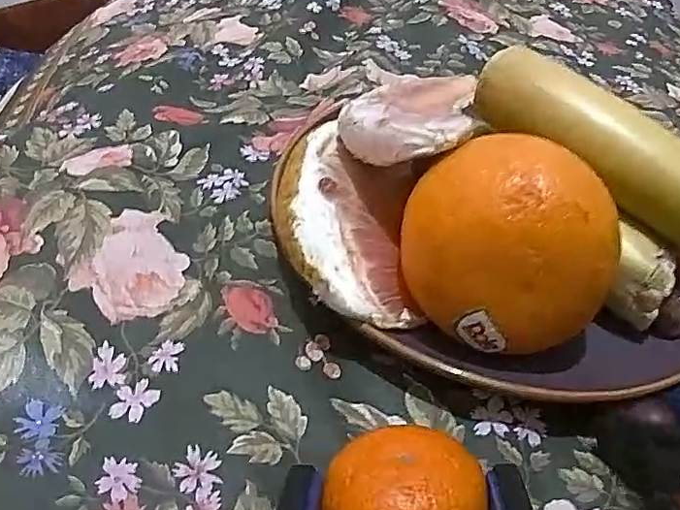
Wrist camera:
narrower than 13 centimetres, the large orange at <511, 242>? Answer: Yes.
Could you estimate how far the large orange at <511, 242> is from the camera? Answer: Close to 15.4 centimetres.
